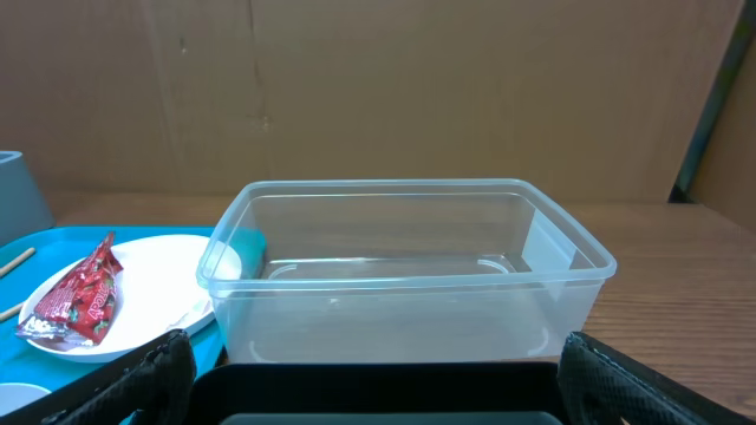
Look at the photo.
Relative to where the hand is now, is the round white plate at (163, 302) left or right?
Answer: left
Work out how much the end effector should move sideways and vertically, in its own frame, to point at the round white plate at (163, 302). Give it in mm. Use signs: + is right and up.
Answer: (-211, -169)
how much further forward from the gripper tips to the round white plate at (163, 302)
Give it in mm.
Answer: 232
